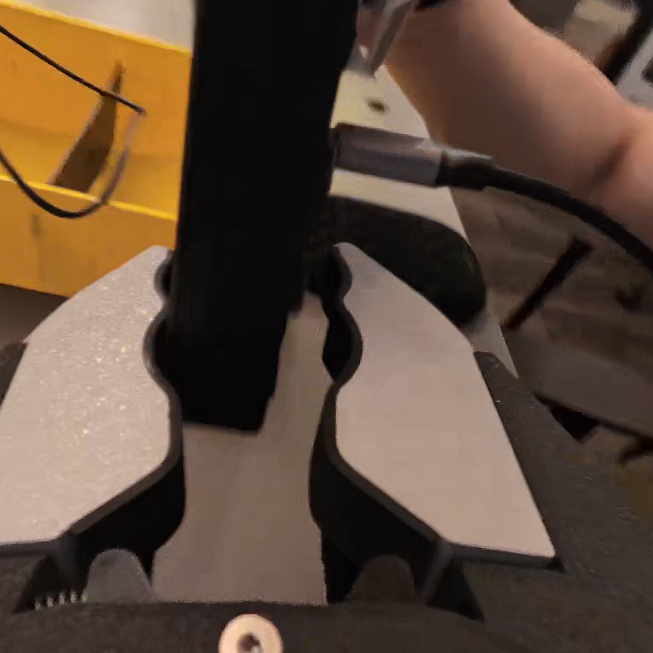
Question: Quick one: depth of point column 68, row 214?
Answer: 260 mm

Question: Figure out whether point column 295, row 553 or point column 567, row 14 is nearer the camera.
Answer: Point column 295, row 553

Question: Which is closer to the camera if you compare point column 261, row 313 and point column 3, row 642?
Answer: Point column 3, row 642

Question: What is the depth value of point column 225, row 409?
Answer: 100 mm

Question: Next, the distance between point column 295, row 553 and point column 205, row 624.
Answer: 259 mm

